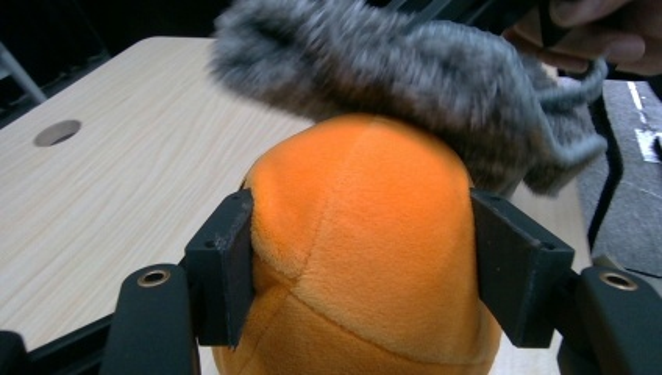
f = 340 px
The picture puts the spot at x=142, y=261 at a depth of 24.5 cm.
From the viewpoint of this photo, the orange plush ball near x=367, y=250 is 7.3 cm away.
Between the spot at x=314, y=166 and the spot at x=284, y=67, the one closer to the camera is the spot at x=314, y=166.
